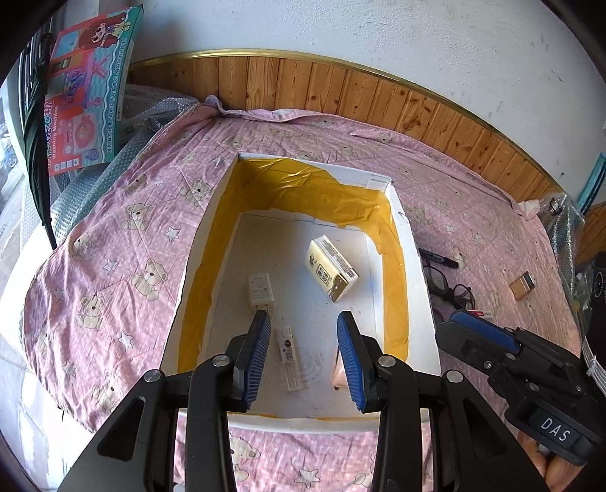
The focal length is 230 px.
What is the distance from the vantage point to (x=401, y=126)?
0.57 m

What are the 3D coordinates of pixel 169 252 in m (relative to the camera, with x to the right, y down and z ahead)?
(-0.204, -0.006, 0.317)

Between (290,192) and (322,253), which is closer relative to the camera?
(322,253)

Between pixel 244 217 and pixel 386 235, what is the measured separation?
0.22m

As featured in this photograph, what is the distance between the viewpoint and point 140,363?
21.7 cm

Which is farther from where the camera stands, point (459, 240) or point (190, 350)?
point (459, 240)

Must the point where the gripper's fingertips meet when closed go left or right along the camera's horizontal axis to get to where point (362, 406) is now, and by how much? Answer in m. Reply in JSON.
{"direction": "right", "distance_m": 0.020}

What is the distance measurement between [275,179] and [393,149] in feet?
1.53

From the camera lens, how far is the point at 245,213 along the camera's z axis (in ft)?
1.23

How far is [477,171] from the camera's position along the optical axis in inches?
23.91

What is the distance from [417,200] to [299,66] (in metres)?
0.47

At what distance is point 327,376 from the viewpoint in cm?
25.3

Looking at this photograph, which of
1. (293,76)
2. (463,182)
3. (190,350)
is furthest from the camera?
(463,182)

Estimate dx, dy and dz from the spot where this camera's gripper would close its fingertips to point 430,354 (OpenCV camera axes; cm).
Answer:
(11.2, 5.1, 3.8)

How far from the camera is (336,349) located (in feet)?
0.90

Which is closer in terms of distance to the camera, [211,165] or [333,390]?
[333,390]

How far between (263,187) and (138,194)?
0.818 feet

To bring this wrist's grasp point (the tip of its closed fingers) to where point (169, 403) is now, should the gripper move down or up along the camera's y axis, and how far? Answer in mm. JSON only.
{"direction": "down", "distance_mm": 18}

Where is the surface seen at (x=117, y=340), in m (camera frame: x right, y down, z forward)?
(-0.248, 0.112, 0.223)

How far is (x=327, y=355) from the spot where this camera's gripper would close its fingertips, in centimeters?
16.6

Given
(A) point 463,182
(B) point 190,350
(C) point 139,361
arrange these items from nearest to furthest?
(B) point 190,350 < (C) point 139,361 < (A) point 463,182

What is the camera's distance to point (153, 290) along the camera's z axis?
0.28m

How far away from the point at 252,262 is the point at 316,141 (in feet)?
1.27

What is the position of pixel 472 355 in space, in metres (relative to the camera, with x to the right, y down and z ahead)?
(0.092, 0.053, 0.093)

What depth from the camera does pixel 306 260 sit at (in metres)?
0.33

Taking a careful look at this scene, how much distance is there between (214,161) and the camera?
42.3 cm

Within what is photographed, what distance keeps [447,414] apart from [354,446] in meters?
0.23
